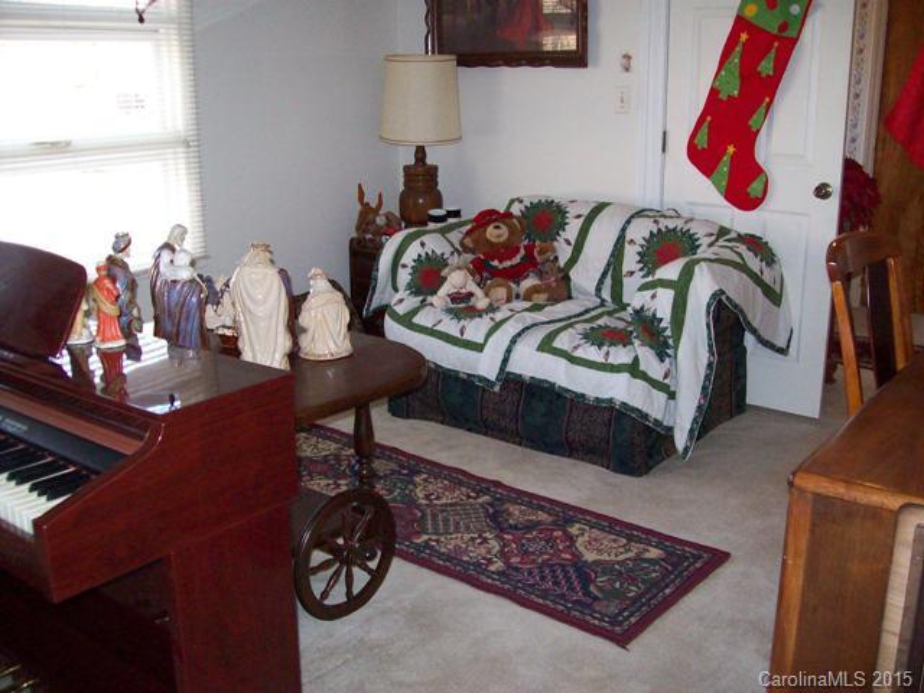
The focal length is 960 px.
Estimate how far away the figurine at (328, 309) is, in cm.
234.8
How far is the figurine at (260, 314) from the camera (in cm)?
223.1
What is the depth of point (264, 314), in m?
2.171
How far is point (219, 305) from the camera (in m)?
2.595
